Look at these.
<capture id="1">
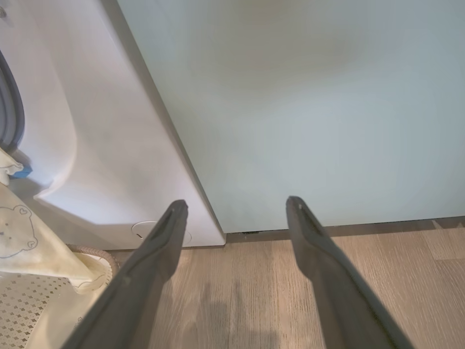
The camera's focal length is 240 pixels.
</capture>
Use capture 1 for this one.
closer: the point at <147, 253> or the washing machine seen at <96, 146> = the point at <147, 253>
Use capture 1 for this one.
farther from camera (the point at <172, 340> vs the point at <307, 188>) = the point at <172, 340>
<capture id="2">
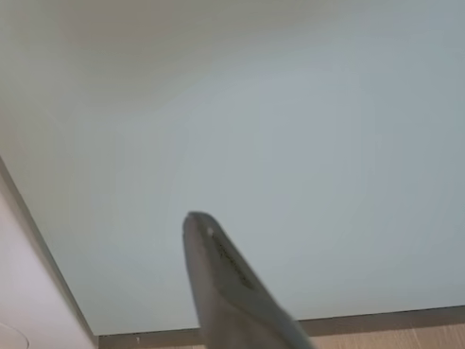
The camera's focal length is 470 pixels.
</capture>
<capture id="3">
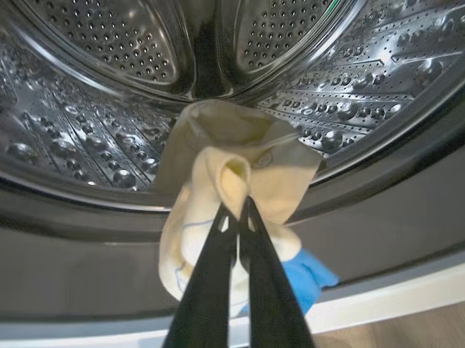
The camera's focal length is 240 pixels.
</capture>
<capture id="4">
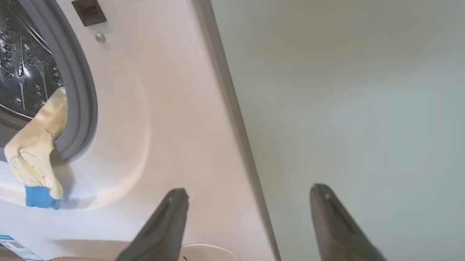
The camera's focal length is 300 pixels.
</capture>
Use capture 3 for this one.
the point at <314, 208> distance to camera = 147 millimetres
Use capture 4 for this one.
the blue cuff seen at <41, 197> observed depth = 432 millimetres
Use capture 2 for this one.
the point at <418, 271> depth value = 383 millimetres
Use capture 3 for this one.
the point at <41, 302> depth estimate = 121 millimetres
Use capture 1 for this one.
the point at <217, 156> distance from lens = 291 millimetres
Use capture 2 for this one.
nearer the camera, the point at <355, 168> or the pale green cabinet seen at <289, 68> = the pale green cabinet seen at <289, 68>
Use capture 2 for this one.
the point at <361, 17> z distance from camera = 215 millimetres
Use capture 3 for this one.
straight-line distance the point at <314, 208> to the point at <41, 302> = 157 millimetres
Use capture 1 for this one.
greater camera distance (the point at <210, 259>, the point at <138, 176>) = the point at <210, 259>
